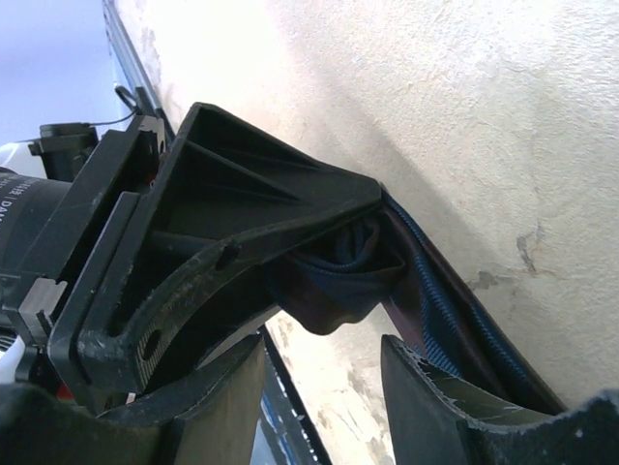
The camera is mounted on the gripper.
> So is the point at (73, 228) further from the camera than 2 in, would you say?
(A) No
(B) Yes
B
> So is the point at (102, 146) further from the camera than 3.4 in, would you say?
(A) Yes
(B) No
A
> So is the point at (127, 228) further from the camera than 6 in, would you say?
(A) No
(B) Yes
A
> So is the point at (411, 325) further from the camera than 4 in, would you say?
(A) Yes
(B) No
A
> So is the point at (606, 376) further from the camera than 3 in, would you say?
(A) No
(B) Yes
B
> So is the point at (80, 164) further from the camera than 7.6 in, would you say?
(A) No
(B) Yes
B
